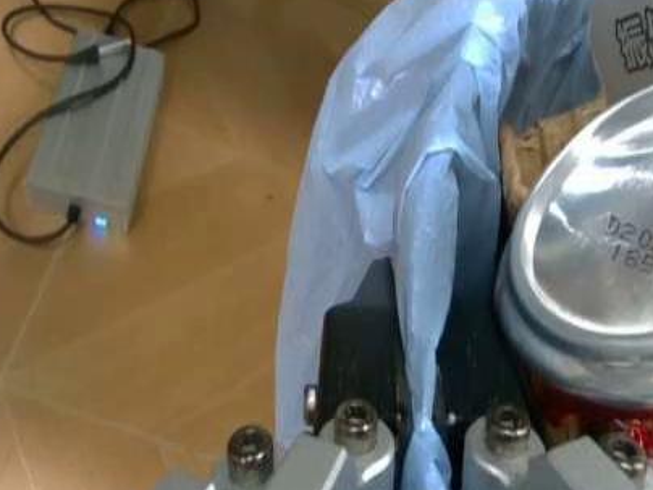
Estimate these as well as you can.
Between the surface at (168,80) and the surface at (7,411), the one that lies farther from the camera is the surface at (168,80).
The distance from the camera to the surface at (29,13) is 93.3 cm.
distance from the surface at (168,80) to the surface at (104,188) is roughly 23.7 cm
The camera depth at the surface at (104,236) is 79.3 cm.
The camera sees the surface at (240,2) at a depth of 109.3 cm.
